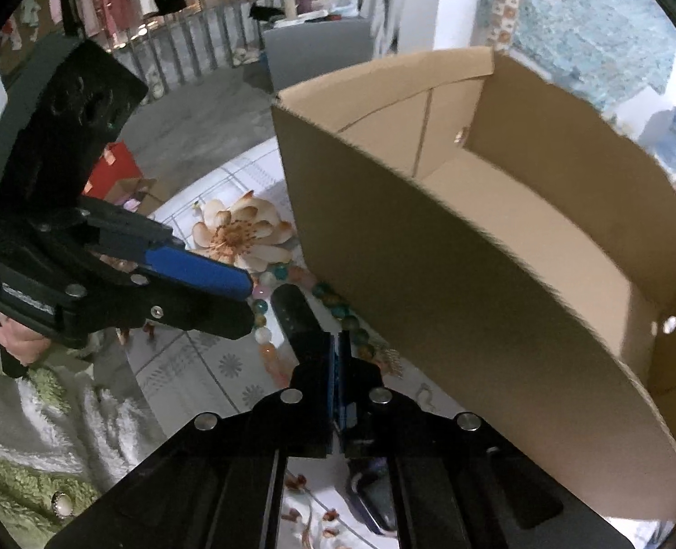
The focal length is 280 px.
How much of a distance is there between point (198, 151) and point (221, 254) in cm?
114.8

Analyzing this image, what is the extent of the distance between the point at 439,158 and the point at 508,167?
70 mm

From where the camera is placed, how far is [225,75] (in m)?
1.544

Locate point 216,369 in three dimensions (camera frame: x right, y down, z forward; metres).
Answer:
(-0.082, 0.064, 0.169)

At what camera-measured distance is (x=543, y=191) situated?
197mm

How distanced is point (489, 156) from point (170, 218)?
0.313 metres

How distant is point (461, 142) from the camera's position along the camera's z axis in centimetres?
23.0

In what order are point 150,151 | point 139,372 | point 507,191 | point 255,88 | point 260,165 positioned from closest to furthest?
point 139,372, point 507,191, point 260,165, point 150,151, point 255,88

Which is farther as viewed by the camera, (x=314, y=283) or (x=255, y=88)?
(x=255, y=88)

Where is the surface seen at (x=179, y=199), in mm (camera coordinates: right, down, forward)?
(-163, -77, 248)

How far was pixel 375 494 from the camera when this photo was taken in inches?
4.55

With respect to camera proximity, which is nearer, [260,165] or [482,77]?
[482,77]

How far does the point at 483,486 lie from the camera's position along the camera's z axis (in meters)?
0.043

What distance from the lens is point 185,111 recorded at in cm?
132.3

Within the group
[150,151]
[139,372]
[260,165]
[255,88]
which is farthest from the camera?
[255,88]

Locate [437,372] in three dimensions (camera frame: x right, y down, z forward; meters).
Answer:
(0.054, 0.053, 0.139)

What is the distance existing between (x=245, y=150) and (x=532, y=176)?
1086mm

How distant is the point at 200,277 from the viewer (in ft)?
0.442

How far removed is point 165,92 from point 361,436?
2.438 m

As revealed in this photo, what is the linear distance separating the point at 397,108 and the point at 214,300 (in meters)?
0.154

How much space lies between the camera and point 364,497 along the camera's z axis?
116mm

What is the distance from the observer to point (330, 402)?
78 millimetres

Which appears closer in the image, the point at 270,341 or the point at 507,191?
the point at 270,341
